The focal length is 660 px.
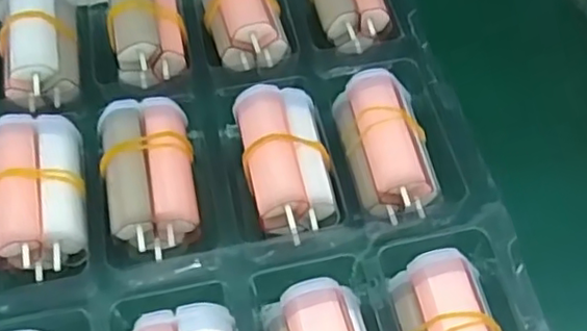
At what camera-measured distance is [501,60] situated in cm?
40.2

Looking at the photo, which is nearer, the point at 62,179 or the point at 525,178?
the point at 62,179

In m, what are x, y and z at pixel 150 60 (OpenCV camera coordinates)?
(-0.068, -0.049, 0.324)

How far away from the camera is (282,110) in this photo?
11.65 inches

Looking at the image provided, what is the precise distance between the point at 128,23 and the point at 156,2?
26 millimetres

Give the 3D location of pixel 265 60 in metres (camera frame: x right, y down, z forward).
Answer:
(-0.013, -0.052, 0.335)

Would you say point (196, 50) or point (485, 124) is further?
point (485, 124)

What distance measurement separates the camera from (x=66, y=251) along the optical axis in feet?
0.91

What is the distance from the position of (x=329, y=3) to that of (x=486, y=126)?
13.4 cm

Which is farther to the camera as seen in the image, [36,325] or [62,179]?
[62,179]

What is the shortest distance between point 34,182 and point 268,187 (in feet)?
0.31

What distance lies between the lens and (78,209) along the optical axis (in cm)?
28.1

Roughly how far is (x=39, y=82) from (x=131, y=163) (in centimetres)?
7.8

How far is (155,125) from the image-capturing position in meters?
0.29

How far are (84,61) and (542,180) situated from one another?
25.9 cm

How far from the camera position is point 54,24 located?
338 millimetres

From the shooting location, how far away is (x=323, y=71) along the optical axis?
346mm

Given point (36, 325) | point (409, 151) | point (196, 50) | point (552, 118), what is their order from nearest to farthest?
point (36, 325) < point (409, 151) < point (196, 50) < point (552, 118)

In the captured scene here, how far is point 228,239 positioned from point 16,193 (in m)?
0.09

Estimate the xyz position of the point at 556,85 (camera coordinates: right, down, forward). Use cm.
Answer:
(15.2, -4.6, 37.5)

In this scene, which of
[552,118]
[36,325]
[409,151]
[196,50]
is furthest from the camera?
[552,118]

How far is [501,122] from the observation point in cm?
40.0

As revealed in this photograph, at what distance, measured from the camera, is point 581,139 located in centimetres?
36.2
